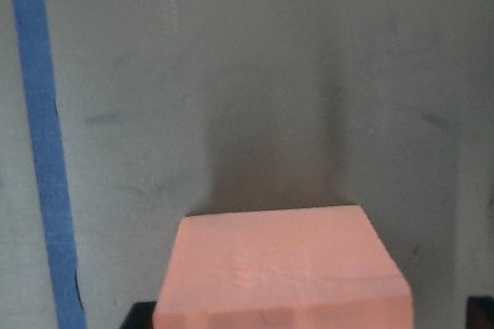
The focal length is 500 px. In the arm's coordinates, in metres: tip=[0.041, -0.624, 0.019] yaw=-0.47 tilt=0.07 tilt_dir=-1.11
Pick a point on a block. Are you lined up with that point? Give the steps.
Block: at (287, 301)
Going straight down, the gripper lands at: (303, 280)
Gap right in the picture ≈ -0.010 m
Gap up in the picture ≈ 0.023 m (measured in the arm's xy plane; from this camera angle, the point appears below the landing spot)
Picture right, in the arm's axes = (cos(yaw), sin(yaw)) = (cos(-0.47), sin(-0.47)) = (0.892, -0.453)
Picture up, in the arm's axes = (-sin(yaw), cos(yaw)) = (0.453, 0.892)
Move = gap right * picture right + gap up * picture up = -0.010 * (0.892, -0.453) + 0.023 * (0.453, 0.892) = (0.001, 0.025) m
Target = tip + move = (0.041, -0.624) + (0.001, 0.025) = (0.042, -0.599) m
Length of the move = sqrt(0.001^2 + 0.025^2) = 0.025 m
Lined up (within 0.02 m)? 0.025 >= 0.02, so no
